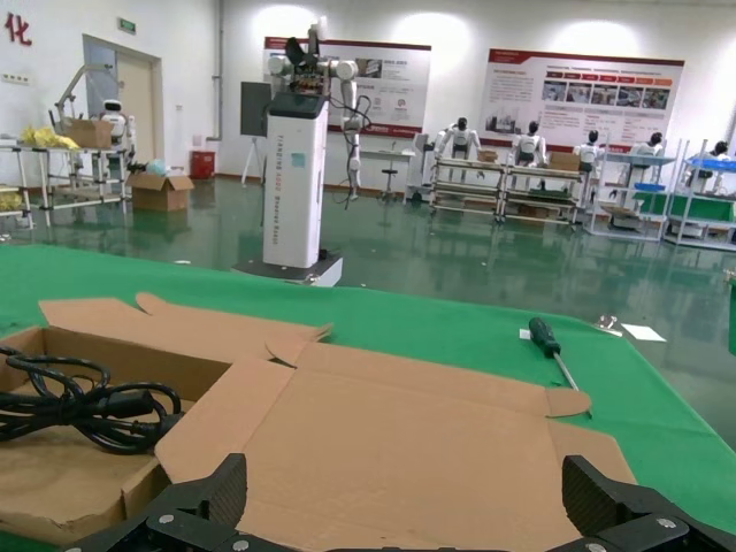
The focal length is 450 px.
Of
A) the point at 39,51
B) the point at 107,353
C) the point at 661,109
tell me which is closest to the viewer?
the point at 107,353

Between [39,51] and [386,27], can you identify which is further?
[386,27]

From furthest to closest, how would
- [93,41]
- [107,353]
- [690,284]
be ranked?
[93,41], [690,284], [107,353]

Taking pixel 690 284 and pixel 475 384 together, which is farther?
pixel 690 284

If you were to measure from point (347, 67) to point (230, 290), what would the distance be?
2159mm

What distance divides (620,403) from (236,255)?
3.483 meters

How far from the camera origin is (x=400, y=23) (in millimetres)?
6241

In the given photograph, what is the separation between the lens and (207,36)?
670.6cm

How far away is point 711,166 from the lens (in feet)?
16.736

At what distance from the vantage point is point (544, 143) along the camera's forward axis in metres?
6.095

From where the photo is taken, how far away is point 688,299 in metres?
3.668

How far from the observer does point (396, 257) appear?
4112mm

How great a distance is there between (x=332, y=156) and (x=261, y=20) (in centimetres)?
240.9

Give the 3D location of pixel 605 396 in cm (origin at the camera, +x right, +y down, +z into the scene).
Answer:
(28.3, 14.2, 53.9)

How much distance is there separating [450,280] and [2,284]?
3.167m

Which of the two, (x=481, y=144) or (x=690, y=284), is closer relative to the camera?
(x=690, y=284)

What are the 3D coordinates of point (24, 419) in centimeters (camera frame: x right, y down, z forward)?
(-28.2, 11.5, 36.4)

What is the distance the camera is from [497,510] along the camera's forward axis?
11.46 inches

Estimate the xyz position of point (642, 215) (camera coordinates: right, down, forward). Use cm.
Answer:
(341.6, -79.3, 561.6)

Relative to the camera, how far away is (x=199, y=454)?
302 millimetres

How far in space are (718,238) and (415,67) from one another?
4.498 m

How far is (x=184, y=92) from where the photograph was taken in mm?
6519

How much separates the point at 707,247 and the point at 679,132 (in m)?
1.646
